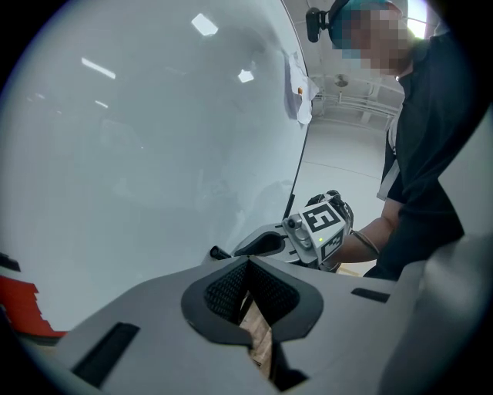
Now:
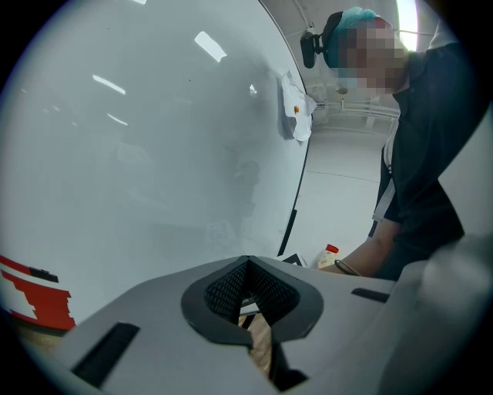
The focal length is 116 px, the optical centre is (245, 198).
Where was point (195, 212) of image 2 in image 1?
[197, 175]
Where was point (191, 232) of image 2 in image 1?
[191, 199]
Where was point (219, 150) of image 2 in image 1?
[227, 111]
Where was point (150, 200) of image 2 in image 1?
[146, 151]
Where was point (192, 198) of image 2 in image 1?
[195, 157]
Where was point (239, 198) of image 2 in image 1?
[244, 169]
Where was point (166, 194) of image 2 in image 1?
[166, 146]
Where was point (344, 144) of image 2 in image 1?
[340, 137]
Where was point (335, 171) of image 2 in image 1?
[329, 162]
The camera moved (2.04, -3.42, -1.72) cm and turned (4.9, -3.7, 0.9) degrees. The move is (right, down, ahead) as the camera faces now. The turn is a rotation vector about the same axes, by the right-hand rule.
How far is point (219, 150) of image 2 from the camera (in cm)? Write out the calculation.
In image 1: (227, 111)
Lens distortion: too large to triangulate
Depth by eye: about 16.0 cm
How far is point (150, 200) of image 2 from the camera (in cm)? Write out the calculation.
In image 1: (146, 151)
Lens distortion: too large to triangulate
Depth by eye: about 10.2 cm
